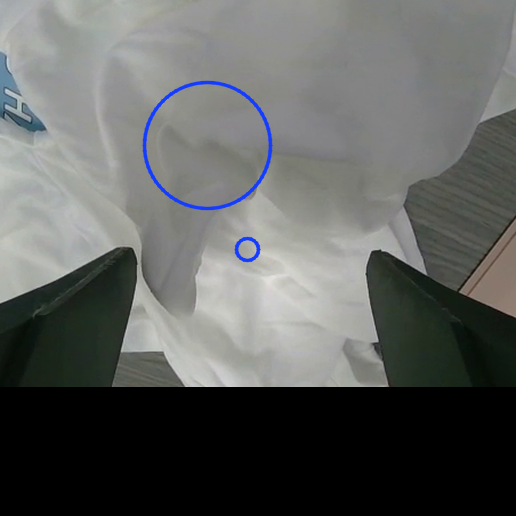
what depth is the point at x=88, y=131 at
15.5 cm.
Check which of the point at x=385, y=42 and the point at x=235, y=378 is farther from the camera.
The point at x=235, y=378.
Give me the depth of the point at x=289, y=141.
13.6 cm.
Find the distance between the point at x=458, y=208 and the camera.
18.9 cm.
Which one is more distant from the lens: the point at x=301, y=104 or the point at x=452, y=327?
The point at x=301, y=104.
